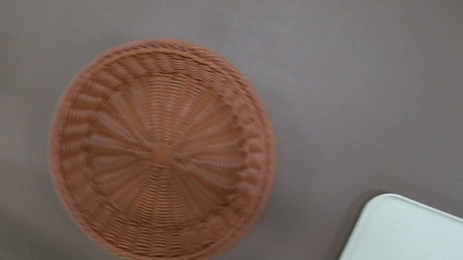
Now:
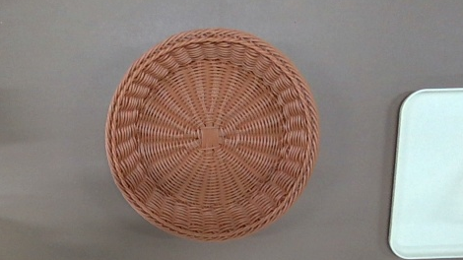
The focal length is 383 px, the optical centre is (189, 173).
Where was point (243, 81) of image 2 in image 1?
[217, 112]
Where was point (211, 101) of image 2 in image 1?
[176, 120]
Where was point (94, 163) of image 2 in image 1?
[43, 133]
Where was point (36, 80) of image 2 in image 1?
[18, 29]
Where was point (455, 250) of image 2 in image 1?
out of view
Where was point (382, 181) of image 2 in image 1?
out of view
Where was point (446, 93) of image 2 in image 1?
[419, 207]
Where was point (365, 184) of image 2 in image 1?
out of view
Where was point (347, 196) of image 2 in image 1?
out of view
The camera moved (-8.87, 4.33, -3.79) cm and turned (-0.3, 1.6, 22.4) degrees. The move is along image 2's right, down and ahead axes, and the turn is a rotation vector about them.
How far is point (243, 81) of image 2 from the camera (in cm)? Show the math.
Match in image 1: (217, 112)
Lens distortion: small
Corrected for the turn = (217, 112) rotated by (0.3, -1.6, -22.4) degrees = (181, 106)
Shift in x = 181 - 243 = -62 px
Pixels from centre = 181 - 189 = -8 px
Depth = (focal length · move right - pixels from centre · move ahead) / shift = (383 · (-8.87) - (-8) · (-3.79)) / (-62) = (-3397.21 - 30.32) / (-62) = -3427.53 / (-62) = 55.3 cm
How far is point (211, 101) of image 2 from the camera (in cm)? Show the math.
Match in image 1: (176, 120)
Lens distortion: small
Corrected for the turn = (176, 120) rotated by (0.3, -1.6, -22.4) degrees = (146, 129)
Shift in x = 146 - 211 = -65 px
Pixels from centre = 146 - 189 = -43 px
Depth = (focal length · move right - pixels from centre · move ahead) / shift = (383 · (-8.87) - (-43) · (-3.79)) / (-65) = (-3397.21 - 162.97) / (-65) = -3560.18 / (-65) = 54.8 cm
